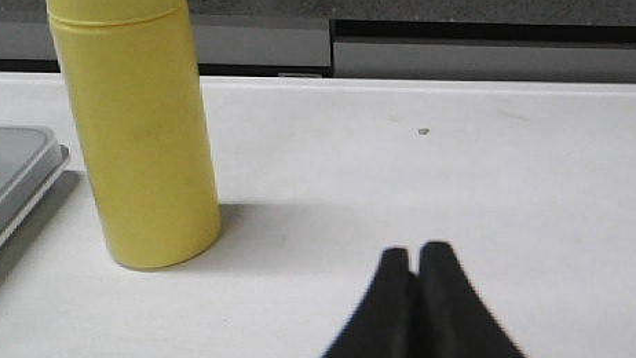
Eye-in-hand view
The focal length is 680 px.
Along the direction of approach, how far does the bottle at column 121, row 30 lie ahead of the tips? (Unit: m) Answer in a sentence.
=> The fingertips would draw level with the bottle at column 121, row 30 after a forward move of 0.206 m.
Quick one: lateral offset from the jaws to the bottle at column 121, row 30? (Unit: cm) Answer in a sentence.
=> The left/right displacement of the bottle at column 121, row 30 relative to the tool tip is 13.9 cm to the left.
